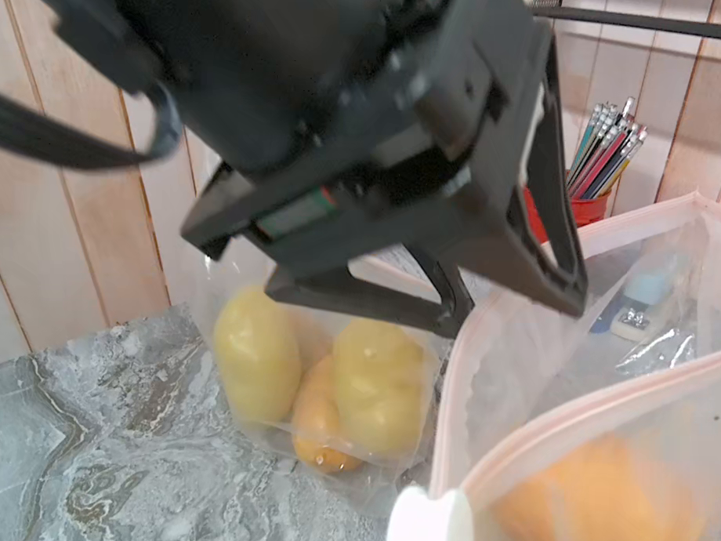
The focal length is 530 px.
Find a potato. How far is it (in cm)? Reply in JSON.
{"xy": [257, 354], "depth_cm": 33.8}
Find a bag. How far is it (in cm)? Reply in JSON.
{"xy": [331, 379], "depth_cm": 35.3}
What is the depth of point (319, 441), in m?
0.343
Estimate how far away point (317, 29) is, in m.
0.098
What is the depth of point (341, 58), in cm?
10.1
